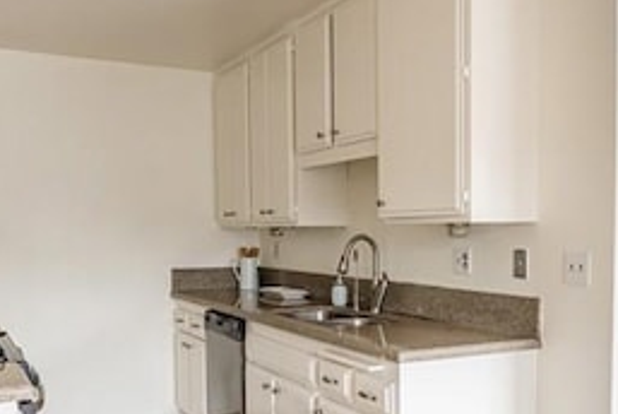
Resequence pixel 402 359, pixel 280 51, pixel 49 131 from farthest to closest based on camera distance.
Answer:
1. pixel 49 131
2. pixel 280 51
3. pixel 402 359

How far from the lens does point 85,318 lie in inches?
181

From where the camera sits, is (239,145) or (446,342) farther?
(239,145)

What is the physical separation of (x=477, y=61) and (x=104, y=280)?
2.97 m

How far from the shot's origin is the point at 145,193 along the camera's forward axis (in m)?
4.82

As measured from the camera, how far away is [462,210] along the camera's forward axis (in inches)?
99.4

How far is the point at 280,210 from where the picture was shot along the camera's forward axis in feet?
13.1

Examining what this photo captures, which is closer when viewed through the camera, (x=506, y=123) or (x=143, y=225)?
(x=506, y=123)

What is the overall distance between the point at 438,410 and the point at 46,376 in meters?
2.90

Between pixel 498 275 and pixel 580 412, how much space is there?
63cm

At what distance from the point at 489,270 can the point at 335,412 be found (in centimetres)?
82

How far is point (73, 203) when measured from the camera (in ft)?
15.2

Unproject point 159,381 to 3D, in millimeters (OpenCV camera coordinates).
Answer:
(-953, 1144, 4781)

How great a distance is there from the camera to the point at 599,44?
236 cm

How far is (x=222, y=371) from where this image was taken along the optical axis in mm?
3873

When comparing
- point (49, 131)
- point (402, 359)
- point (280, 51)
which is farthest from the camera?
point (49, 131)

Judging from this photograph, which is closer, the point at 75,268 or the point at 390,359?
the point at 390,359

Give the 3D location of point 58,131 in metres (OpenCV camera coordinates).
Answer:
(-1.47, -0.43, 4.62)

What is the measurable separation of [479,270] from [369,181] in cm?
105

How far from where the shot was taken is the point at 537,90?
8.59 feet

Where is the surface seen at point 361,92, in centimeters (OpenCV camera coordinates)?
(23, -47, 315)

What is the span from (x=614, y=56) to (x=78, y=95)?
3337 millimetres

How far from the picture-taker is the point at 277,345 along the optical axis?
3.20 metres
